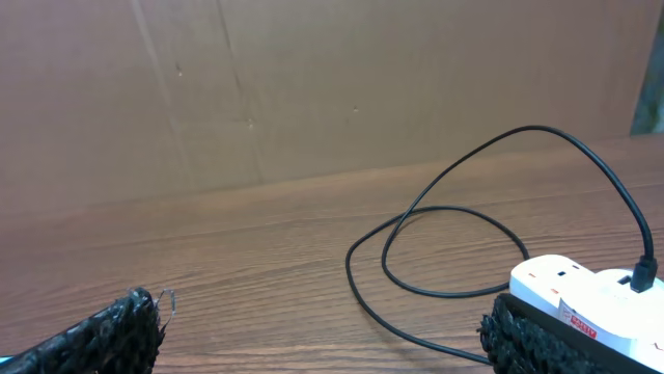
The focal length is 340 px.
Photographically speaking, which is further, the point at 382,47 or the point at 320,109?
the point at 320,109

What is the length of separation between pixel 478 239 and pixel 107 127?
659mm

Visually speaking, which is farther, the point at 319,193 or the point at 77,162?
the point at 77,162

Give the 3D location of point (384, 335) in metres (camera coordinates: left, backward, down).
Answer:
(-0.050, -0.306, 0.136)

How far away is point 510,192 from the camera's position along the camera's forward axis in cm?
48.5

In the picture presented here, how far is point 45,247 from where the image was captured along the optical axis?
576 millimetres

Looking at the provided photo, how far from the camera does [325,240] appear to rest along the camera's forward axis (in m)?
0.454

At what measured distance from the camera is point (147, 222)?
1.947 ft

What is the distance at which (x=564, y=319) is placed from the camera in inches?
9.94

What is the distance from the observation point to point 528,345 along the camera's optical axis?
7.8 cm

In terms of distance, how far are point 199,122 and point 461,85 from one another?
467mm

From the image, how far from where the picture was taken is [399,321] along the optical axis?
316 mm

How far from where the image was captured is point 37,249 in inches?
22.53

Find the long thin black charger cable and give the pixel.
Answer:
(534, 127)

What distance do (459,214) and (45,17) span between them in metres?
0.728

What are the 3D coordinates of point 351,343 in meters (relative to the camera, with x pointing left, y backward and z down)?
(-0.020, -0.304, 0.143)

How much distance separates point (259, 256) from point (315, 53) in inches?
13.39

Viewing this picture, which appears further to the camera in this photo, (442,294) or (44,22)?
(44,22)
